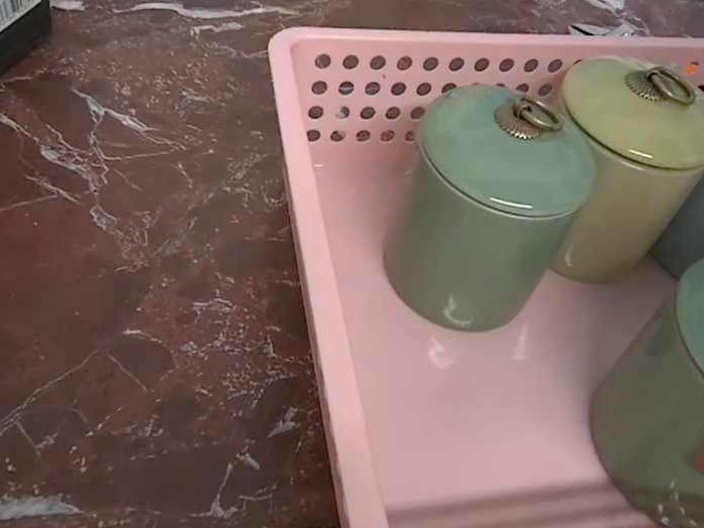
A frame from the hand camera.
[request] Suppose the yellow-green canister at (656, 128) gets towed away from the olive-green tea canister at (501, 170). Which side of the yellow-green canister at (656, 128) is at the back, right or left? Answer in JSON.
[reply] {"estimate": "left"}
[request] If the arm picks up the olive-green tea canister at (501, 170) and sets it down on the yellow-green canister at (656, 128), is its sideways motion in the image leftward? Answer in JSON.
[reply] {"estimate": "no"}
